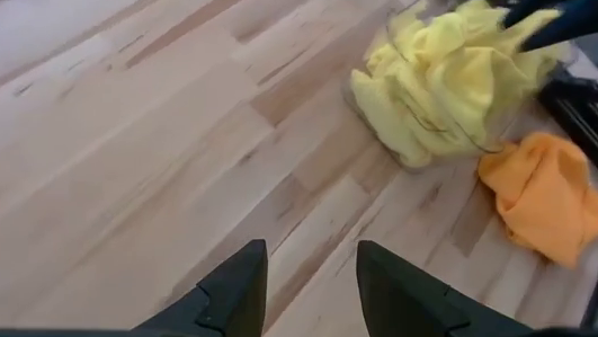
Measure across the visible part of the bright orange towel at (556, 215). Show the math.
Physical size ≈ 15.7 cm
Edges: (521, 144), (577, 256)
Size in the image = √((577 - 521)² + (256 - 144)²) = 125 px
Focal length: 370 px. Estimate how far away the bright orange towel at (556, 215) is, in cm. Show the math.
Depth = focal length · physical size / size in the image = 370 · 15.7 / 125 = 46.5 cm
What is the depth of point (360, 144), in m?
0.421
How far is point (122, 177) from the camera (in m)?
0.322
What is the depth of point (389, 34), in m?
0.481
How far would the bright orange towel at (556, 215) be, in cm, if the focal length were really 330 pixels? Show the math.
Depth = focal length · physical size / size in the image = 330 · 15.7 / 125 = 41.4 cm
